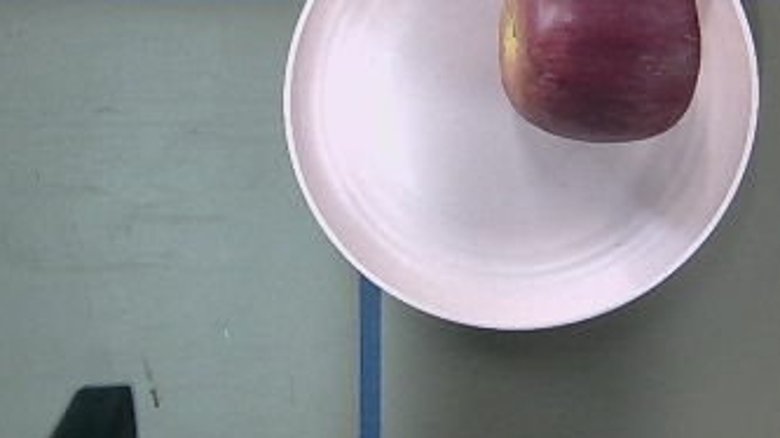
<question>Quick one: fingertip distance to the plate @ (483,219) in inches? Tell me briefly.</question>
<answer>Something like 12.9 in.</answer>
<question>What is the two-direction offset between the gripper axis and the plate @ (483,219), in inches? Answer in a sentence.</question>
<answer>You'd move 1.0 in to the right and 2.4 in down.</answer>
